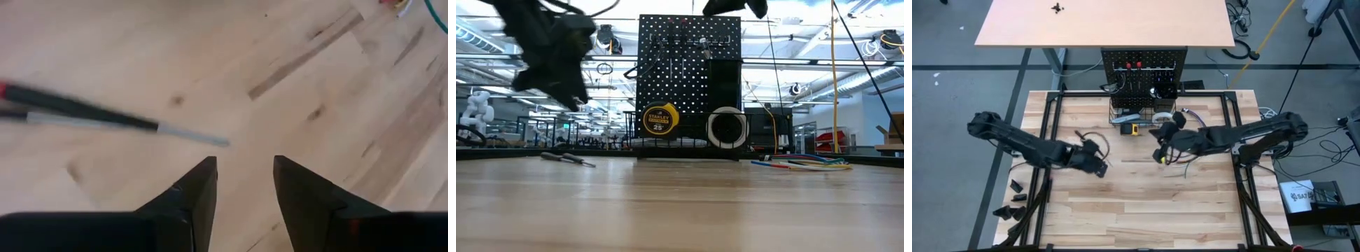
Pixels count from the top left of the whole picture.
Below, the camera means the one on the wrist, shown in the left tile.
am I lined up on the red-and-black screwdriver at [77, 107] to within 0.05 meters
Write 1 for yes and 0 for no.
0
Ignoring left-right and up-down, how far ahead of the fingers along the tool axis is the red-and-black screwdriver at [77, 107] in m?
Roughly 0.068 meters
